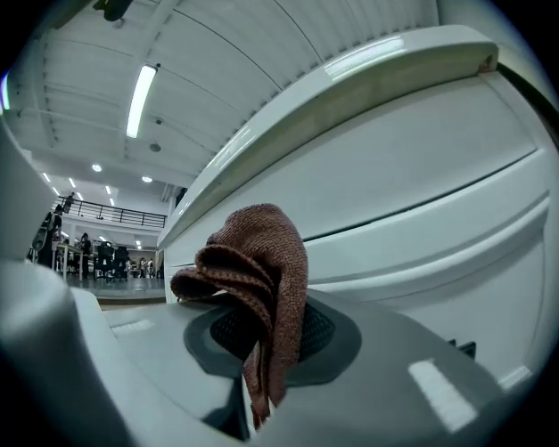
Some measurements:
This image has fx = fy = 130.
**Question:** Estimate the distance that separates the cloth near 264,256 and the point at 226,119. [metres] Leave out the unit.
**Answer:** 2.623

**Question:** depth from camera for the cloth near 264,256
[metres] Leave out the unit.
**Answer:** 0.079

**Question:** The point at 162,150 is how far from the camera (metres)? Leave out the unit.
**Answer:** 2.010

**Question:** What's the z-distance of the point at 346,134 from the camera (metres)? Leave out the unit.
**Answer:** 0.102

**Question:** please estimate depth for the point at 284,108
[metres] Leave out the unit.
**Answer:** 0.103

